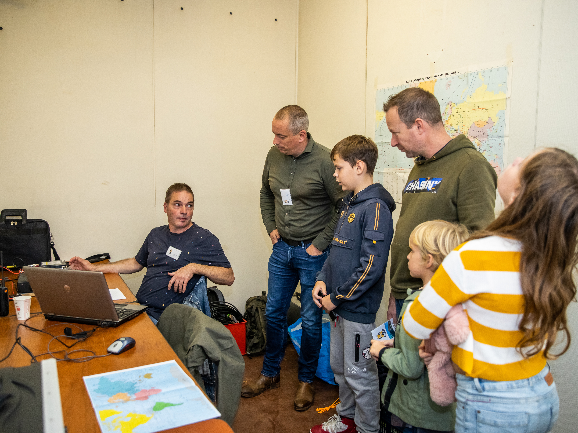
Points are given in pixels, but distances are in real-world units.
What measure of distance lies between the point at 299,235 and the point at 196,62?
1.80 m

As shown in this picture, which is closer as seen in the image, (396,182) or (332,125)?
(396,182)

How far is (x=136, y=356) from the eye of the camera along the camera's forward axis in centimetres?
142

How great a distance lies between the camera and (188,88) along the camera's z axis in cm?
345

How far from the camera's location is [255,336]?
10.9 ft

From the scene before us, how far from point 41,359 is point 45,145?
2.12 metres

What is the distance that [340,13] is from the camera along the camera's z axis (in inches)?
127

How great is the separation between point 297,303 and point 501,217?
2675 millimetres

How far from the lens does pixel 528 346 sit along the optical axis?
1078 millimetres

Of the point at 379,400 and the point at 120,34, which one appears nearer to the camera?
the point at 379,400

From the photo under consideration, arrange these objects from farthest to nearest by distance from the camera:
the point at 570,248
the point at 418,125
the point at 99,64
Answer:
the point at 99,64
the point at 418,125
the point at 570,248

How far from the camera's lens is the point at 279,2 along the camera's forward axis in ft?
12.2

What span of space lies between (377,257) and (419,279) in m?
0.24

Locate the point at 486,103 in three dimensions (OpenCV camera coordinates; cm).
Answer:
(100, -57, 212)

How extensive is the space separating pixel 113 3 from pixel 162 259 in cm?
205

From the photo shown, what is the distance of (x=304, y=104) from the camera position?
376cm

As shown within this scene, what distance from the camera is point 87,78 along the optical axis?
3106 mm

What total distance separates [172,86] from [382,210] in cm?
221

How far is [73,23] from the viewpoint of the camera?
3027mm

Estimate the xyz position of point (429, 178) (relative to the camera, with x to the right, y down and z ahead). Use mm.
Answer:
(596, -159, 1785)

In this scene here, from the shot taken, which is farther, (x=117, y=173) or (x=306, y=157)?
(x=117, y=173)

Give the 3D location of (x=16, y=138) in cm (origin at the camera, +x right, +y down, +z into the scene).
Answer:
(-193, -56, 294)

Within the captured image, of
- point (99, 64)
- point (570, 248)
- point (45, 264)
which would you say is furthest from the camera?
point (99, 64)
